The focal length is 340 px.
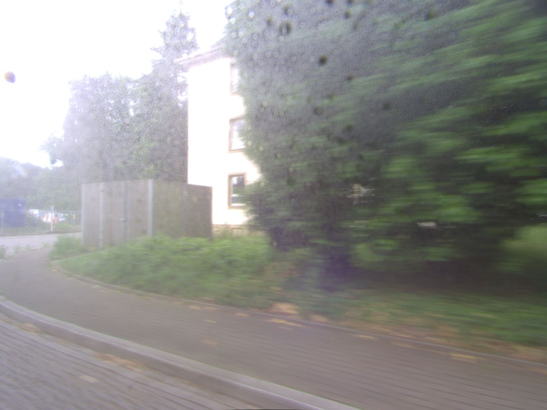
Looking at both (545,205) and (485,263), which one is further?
(485,263)

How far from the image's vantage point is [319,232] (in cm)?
497

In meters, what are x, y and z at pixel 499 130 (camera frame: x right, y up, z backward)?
(2.33, 0.74, -3.55)

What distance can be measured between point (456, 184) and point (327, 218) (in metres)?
1.70

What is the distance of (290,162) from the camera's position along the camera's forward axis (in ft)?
15.3

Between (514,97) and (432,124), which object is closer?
(514,97)

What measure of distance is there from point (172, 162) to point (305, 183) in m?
22.1

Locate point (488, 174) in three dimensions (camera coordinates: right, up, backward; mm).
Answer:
(2414, 328, -3859)

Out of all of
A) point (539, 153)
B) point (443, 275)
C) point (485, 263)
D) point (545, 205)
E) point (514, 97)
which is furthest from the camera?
point (443, 275)

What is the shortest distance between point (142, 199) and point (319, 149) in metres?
8.97

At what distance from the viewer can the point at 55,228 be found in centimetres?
3245

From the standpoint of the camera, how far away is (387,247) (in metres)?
4.35

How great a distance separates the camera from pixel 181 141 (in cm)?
2574

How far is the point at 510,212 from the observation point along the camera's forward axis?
4.35 meters

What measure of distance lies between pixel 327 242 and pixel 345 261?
1.62 metres

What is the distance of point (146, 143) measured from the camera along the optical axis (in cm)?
2544

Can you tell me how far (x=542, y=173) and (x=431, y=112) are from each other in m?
1.29

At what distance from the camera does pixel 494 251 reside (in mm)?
4441

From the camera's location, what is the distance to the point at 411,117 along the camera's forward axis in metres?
4.18

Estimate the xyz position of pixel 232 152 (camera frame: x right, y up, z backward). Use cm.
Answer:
(-268, 327, -2157)

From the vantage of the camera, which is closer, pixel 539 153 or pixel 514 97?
pixel 514 97

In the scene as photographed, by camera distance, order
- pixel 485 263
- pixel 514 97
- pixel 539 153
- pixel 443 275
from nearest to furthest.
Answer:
pixel 514 97 → pixel 539 153 → pixel 485 263 → pixel 443 275

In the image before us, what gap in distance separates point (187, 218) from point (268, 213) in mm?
7884
